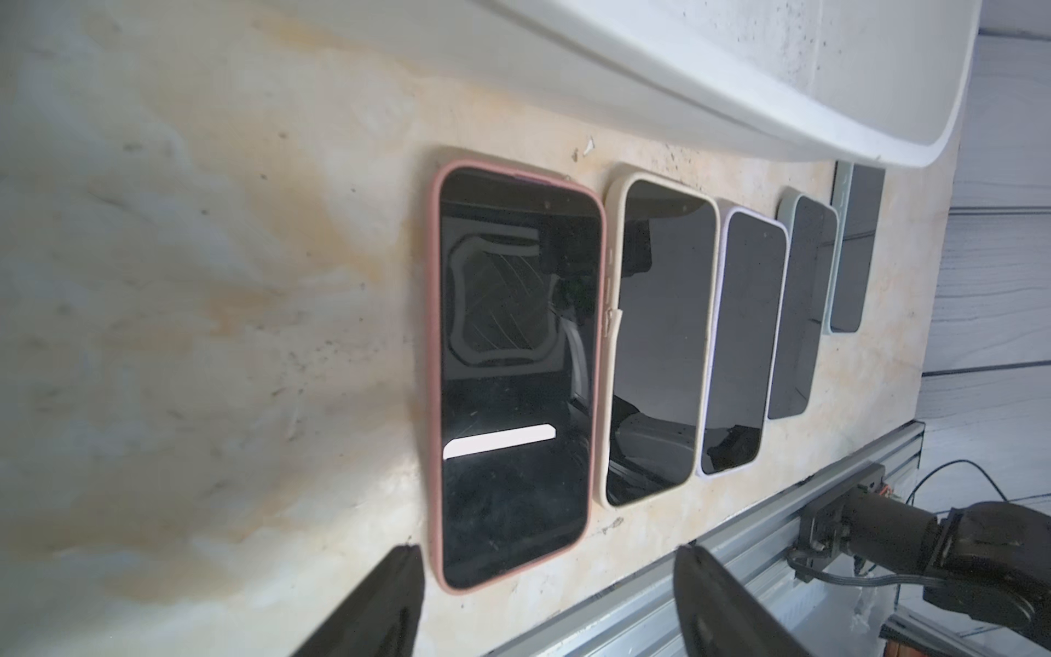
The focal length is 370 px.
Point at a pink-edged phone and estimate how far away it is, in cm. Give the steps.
Position in the image: (516, 247)
Endpoints: (512, 572), (517, 170)
Span in the image = sqrt((517 - 512)^2 + (572 - 170)^2) = 402 px
Physical span ≈ 15.0 cm
Depth = focal length * physical span / span in the image = 370 * 15.0 / 402 = 13.8 cm
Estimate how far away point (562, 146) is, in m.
0.145
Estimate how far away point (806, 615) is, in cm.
35.9
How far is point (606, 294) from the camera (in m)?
0.164
